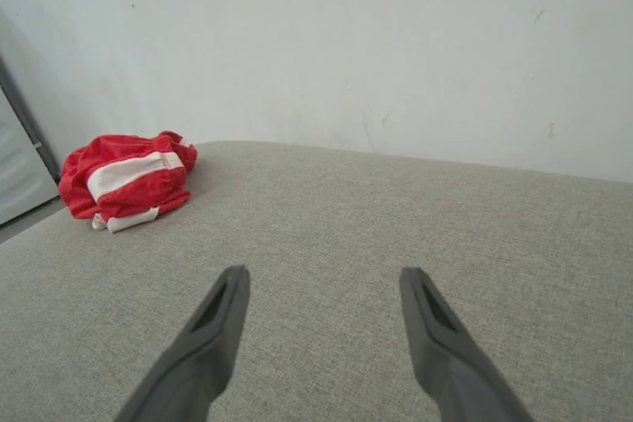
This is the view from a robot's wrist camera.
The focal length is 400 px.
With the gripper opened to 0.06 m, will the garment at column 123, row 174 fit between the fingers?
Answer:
Nope.
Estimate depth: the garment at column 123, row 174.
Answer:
0.386 m.
